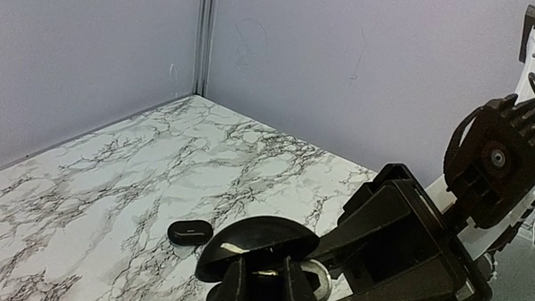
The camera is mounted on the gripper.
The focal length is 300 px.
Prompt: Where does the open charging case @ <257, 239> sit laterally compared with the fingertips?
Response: left by 0.003m

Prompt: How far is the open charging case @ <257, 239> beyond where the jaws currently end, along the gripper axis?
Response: 0.010m

